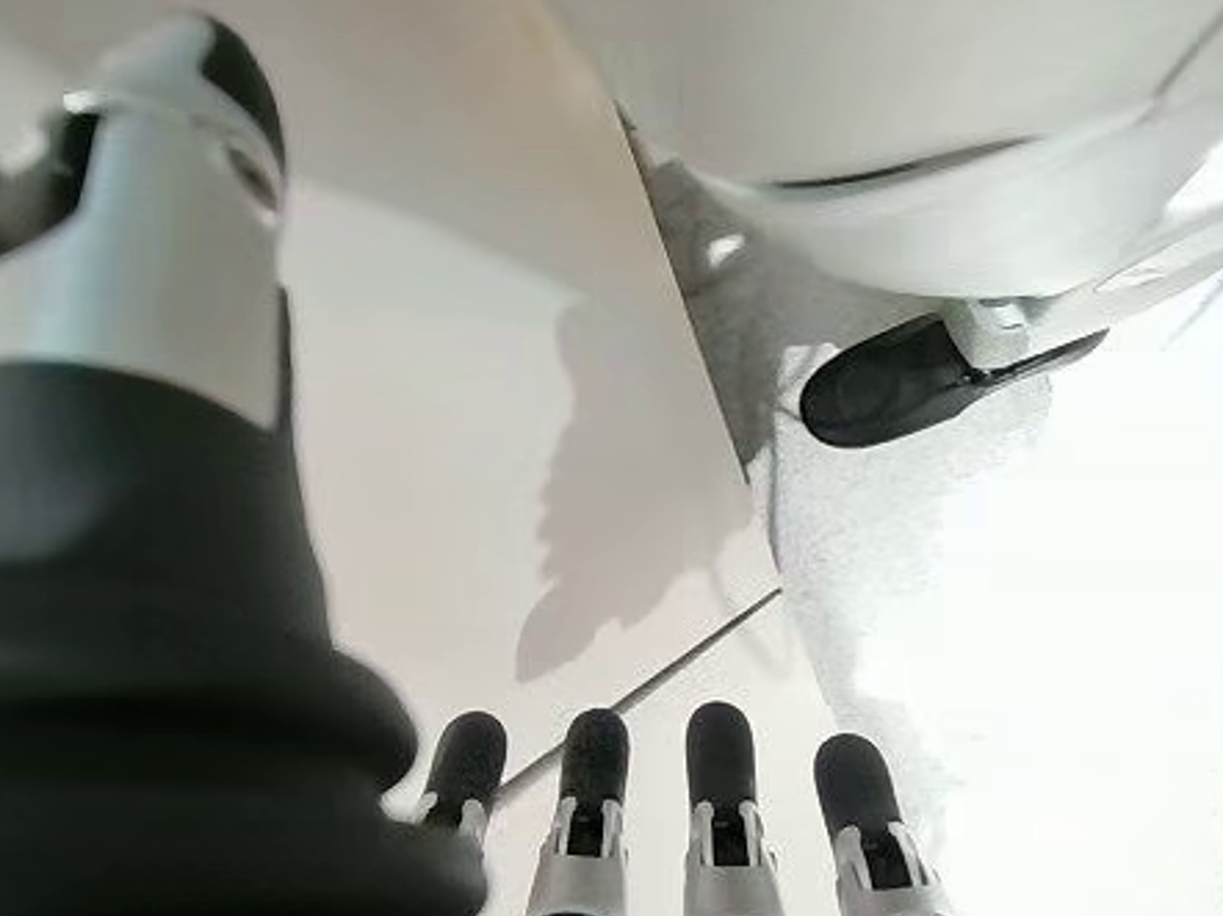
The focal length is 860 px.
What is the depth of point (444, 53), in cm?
30.2
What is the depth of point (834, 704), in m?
0.614
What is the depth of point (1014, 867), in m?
0.589
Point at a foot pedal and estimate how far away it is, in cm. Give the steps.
Position in the image: (903, 383)
Endpoints: (927, 315), (966, 407)
Apparent size = √((966 − 927)² + (407 − 315)²) = 100 px
True size ≈ 6.2 cm
Distance = focal length × true size ÷ apparent size = 860 × 6.2 ÷ 100 = 53.3 cm
